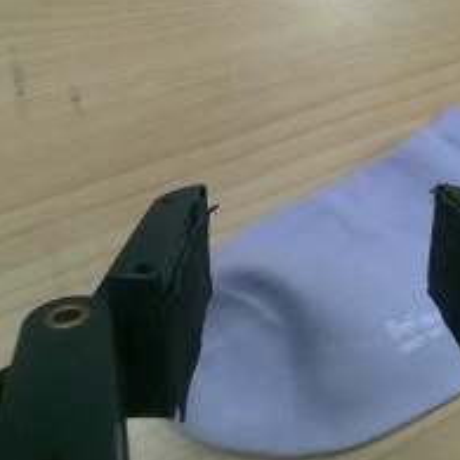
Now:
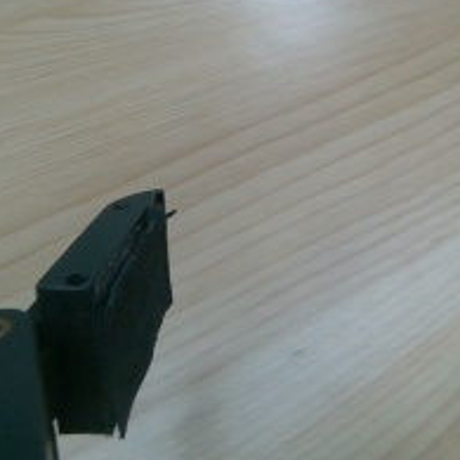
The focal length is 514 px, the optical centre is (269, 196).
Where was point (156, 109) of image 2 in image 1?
[273, 68]
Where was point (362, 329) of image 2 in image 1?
hidden
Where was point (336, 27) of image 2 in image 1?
[437, 8]
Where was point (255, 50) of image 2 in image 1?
[363, 23]
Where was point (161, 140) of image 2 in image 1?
[278, 96]
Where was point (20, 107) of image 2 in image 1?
[152, 53]
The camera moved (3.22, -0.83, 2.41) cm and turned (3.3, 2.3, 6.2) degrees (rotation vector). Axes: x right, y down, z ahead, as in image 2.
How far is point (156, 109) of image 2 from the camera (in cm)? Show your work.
Same point in image 1: (273, 68)
Lens distortion: small
With the camera's turn undone = (273, 68) rotated by (-3.3, -2.3, -6.2) degrees = (240, 100)
Shift in x = 240 - 156 = 84 px
Pixels from centre = 240 - 269 = -29 px
Depth = (focal length × move right - pixels from centre × move ahead) / shift = (514 × 3.22 - (-29) × 2.41) / 84 = (1655.08 - (-69.89)) / 84 = 1724.97 / 84 = 20.5 cm
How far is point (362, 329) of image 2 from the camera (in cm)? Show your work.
Same point in image 1: hidden, so can't triangulate
Depth by eye ≈ 15.6 cm
